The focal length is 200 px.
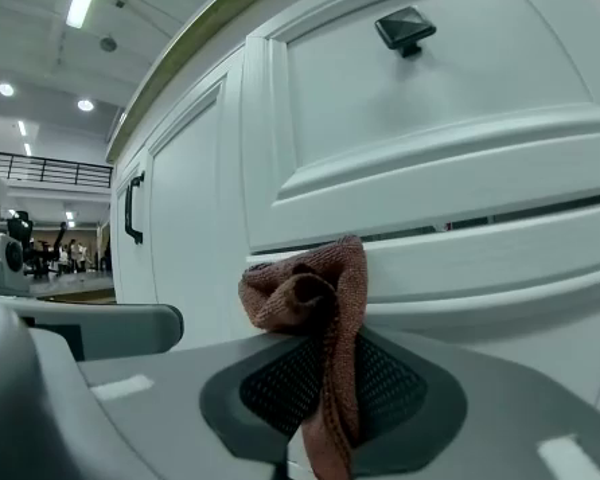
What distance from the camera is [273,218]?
0.140 metres

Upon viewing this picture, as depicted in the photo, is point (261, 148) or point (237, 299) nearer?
point (261, 148)

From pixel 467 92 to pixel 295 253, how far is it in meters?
0.142

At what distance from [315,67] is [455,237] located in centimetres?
15.0

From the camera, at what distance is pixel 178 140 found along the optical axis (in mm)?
254

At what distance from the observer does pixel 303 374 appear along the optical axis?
90 millimetres

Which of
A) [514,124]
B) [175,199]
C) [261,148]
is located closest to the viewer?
[514,124]

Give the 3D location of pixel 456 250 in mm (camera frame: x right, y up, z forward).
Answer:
(73, -6, 77)

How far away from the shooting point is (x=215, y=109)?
7.85 inches

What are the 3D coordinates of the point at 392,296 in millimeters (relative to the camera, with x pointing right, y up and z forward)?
(47, -30, 97)

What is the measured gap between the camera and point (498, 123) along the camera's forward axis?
0.198 ft

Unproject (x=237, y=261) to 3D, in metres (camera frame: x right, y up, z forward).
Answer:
(-0.052, -0.018, 0.169)

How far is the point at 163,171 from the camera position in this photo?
279 millimetres

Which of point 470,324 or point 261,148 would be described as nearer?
point 470,324

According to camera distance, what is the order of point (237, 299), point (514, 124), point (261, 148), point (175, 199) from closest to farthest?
point (514, 124) → point (261, 148) → point (237, 299) → point (175, 199)

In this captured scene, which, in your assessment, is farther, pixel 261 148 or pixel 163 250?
pixel 163 250

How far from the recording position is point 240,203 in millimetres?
165

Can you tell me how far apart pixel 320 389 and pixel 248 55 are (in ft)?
0.916

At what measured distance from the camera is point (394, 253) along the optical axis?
0.310 feet

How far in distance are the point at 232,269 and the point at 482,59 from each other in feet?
0.762

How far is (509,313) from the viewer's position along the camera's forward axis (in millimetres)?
65
